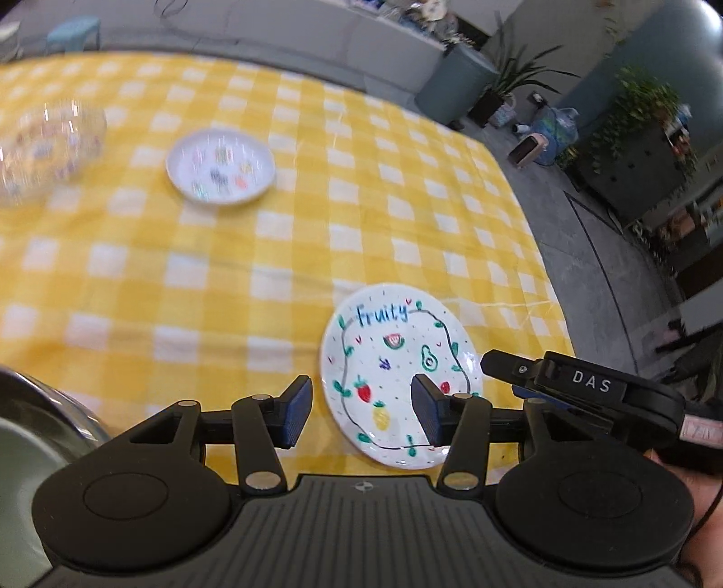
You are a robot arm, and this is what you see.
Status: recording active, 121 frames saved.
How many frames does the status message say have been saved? 121 frames
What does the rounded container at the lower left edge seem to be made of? It seems to be made of shiny metal.
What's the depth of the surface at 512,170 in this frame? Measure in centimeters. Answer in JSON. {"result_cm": 162}
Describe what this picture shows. A black gripper is held over a table with a yellow and white checked cloth, facing a round plate decorated with fruit drawings and the word "Fruity", with another plate and a clear dish further back.
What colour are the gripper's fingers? The gripper's fingers are black.
